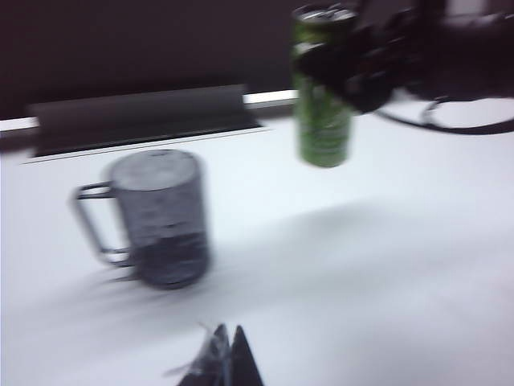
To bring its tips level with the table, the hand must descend 15 cm.
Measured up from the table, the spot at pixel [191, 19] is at 16 cm.
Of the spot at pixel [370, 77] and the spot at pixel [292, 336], the spot at pixel [292, 336] is lower.
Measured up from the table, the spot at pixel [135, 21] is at 16 cm.
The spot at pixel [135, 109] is 3 cm above the table.
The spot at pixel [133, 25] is 16 cm above the table.
